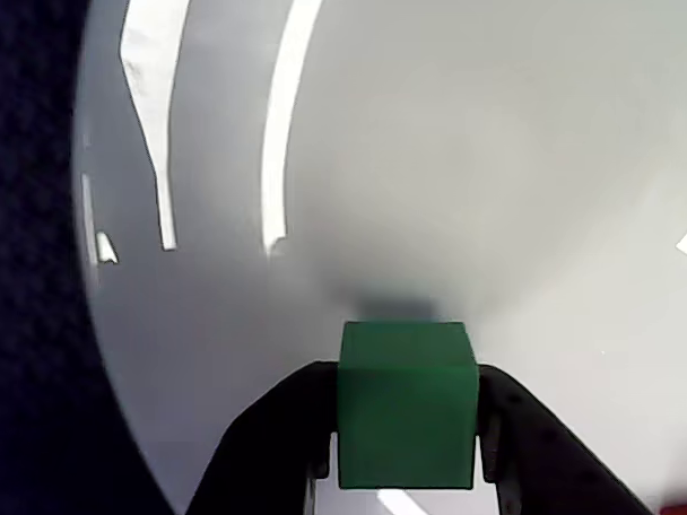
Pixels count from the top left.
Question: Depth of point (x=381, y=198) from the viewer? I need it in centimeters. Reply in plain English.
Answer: Seen from the camera, point (x=381, y=198) lies at a depth of 11.2 centimetres.

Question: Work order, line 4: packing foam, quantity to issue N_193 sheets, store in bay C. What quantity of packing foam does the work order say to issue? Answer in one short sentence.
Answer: The work order says to issue N_193 sheets.

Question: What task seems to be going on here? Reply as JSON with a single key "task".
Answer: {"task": "handling a green cube with a gripper over a white plate"}

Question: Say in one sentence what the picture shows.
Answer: A black gripper holds a green cube over a shiny white plate that sits on a dark surface.

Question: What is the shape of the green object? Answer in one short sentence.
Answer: The green object is shaped like a cube.

